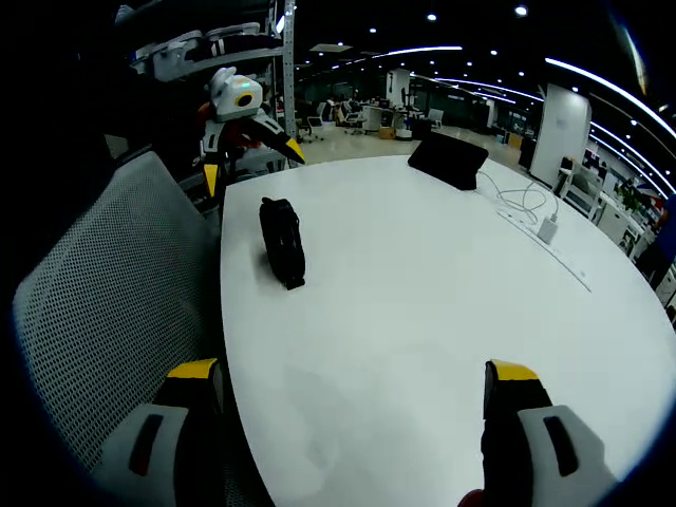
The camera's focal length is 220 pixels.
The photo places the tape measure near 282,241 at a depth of 26.0cm.
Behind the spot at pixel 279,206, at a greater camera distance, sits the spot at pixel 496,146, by 418.1cm.
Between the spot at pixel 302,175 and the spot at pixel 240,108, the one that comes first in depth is the spot at pixel 240,108.
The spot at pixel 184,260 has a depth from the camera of 24.3cm.
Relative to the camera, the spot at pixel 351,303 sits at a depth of 26.2cm.
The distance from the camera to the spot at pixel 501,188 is 57.9cm.
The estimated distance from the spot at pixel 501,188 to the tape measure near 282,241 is 69.9cm.
